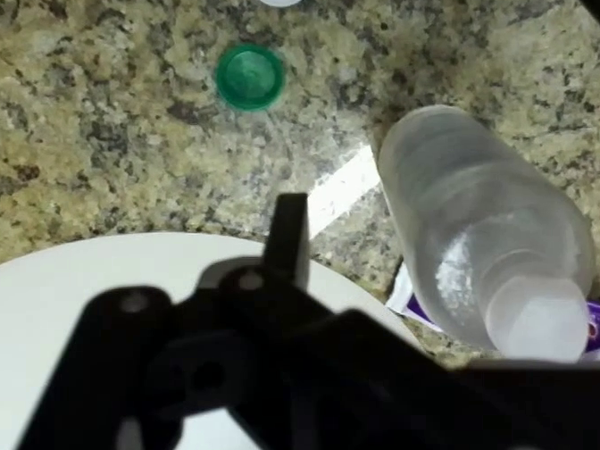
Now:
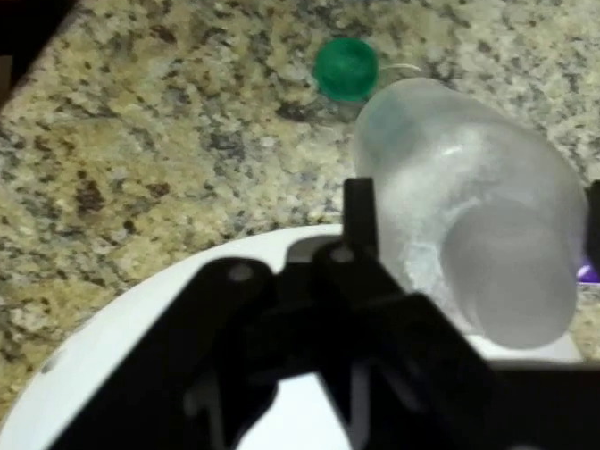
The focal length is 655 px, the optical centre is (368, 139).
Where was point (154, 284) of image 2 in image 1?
[10, 271]
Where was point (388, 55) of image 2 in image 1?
[297, 70]
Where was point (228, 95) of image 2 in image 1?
[117, 83]
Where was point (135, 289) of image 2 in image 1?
out of view
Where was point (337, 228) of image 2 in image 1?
[217, 241]
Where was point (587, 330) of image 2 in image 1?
hidden
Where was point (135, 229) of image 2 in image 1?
out of view
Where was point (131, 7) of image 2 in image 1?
out of view
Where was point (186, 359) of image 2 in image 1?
on the gripper
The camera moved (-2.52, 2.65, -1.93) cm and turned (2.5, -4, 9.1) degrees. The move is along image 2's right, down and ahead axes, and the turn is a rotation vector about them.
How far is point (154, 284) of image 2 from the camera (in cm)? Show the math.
Match in image 1: (10, 271)
Lens distortion: small
Without the rotation = (10, 271) rotated by (-2.5, 4, -9.1) degrees = (90, 346)
Shift in x = 90 - 154 = -64 px
Pixels from centre = 90 - 368 = -278 px
Depth = (focal length · move right - pixels from centre · move ahead) / shift = (655 · (-2.52) - (-278) · (-1.93)) / (-64) = (-1650.6 - 536.54) / (-64) = -2187.14 / (-64) = 34.2 cm
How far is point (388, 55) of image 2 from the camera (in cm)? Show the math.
Match in image 1: (297, 70)
Lens distortion: small
Without the rotation = (297, 70) rotated by (-2.5, 4, -9.1) degrees = (335, 107)
Shift in x = 335 - 388 = -53 px
Pixels from centre = 335 - 368 = -33 px
Depth = (focal length · move right - pixels from centre · move ahead) / shift = (655 · (-2.52) - (-33) · (-1.93)) / (-53) = (-1650.6 - 63.69) / (-53) = -1714.29 / (-53) = 32.3 cm
